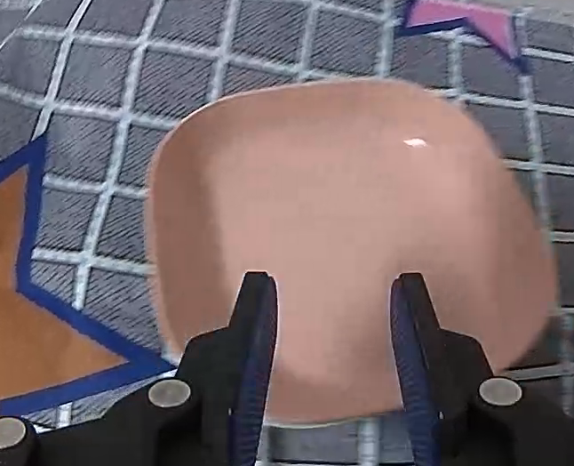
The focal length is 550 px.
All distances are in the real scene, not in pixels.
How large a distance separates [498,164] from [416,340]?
0.14 meters

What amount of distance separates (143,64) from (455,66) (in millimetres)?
168

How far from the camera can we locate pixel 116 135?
0.26m

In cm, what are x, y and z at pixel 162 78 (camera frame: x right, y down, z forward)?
(-6.4, -7.5, 26.1)

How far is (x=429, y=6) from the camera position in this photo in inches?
11.27

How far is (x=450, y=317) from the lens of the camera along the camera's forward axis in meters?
0.21

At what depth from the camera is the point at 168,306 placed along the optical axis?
0.18m

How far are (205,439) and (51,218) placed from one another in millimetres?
191

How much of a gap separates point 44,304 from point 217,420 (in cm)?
16.9

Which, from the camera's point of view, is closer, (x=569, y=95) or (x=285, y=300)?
(x=285, y=300)

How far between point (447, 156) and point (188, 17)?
150mm

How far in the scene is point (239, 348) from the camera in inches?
3.76

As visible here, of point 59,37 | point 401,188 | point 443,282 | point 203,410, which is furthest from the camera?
point 59,37

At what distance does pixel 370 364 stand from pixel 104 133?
164 millimetres

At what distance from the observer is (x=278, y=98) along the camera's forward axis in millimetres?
233

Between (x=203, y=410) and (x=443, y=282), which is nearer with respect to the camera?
(x=203, y=410)

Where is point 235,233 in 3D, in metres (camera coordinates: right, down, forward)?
(-0.022, 0.000, 0.229)

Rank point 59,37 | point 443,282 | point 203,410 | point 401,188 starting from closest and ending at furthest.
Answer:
1. point 203,410
2. point 443,282
3. point 401,188
4. point 59,37

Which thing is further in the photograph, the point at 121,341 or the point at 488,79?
the point at 488,79

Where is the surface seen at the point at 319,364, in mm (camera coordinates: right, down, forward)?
(12, 50, 206)

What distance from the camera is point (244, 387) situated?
89 mm

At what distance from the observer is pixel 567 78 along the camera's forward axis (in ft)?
0.92

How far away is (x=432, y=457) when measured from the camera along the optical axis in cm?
7.6
